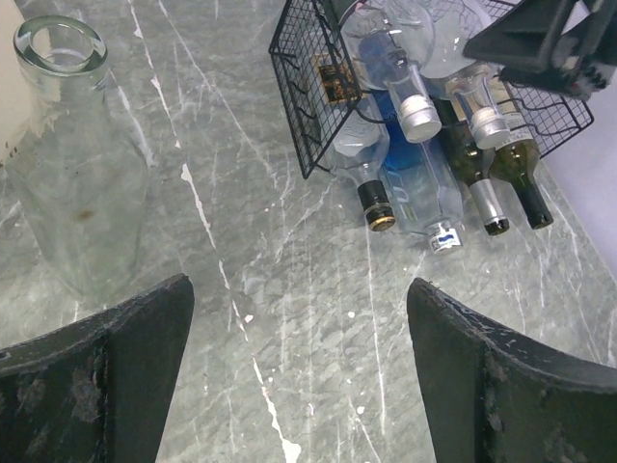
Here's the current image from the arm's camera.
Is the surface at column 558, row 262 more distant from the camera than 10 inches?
Yes
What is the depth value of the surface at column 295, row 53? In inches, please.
21.1 inches
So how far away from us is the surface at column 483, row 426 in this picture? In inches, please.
3.3 inches
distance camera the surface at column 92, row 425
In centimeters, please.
8.0 centimeters
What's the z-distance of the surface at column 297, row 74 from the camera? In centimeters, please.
52.9 centimeters
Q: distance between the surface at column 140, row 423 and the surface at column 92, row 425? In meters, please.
0.026 meters
